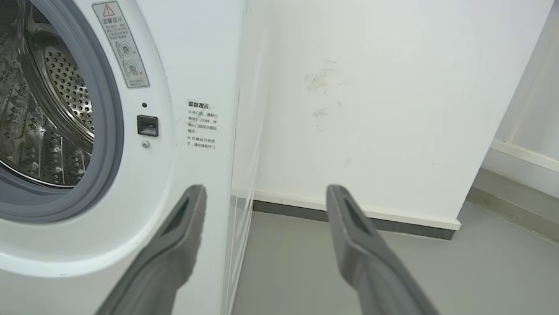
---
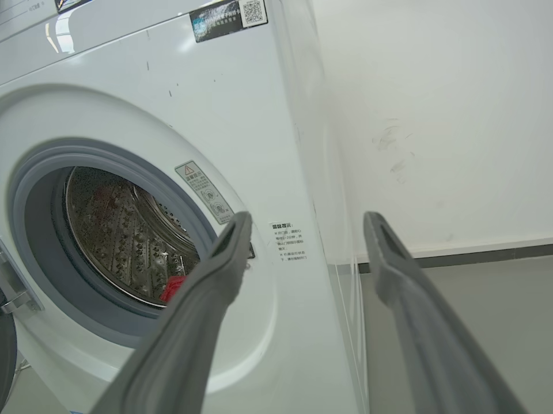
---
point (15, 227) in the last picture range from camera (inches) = 17.1
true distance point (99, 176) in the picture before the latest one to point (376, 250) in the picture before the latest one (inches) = 14.5
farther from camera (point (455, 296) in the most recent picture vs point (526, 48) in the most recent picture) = point (455, 296) in the most recent picture
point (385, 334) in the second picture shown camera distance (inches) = 29.0
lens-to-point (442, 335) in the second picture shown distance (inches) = 2.4
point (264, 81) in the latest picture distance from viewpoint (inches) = 9.9
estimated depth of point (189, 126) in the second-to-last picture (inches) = 12.1
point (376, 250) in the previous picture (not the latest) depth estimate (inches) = 3.2
